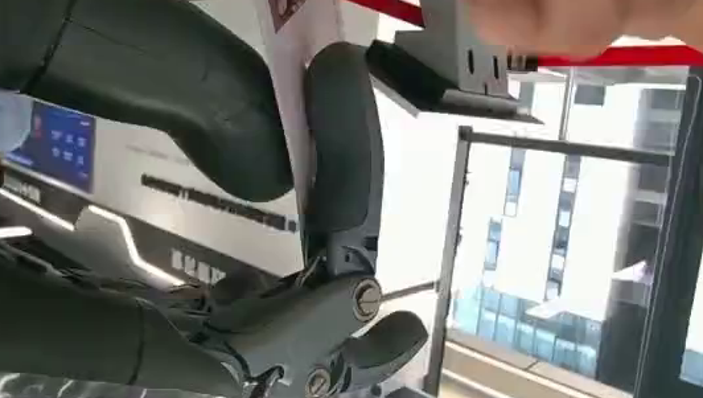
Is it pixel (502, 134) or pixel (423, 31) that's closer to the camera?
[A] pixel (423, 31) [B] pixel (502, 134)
[A] pixel (423, 31)

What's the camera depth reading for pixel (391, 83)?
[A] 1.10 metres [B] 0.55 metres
[A] 1.10 metres

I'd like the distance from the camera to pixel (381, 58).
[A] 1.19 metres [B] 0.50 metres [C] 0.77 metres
[A] 1.19 metres

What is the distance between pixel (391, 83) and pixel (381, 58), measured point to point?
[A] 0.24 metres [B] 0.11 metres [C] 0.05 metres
[B] 0.11 metres

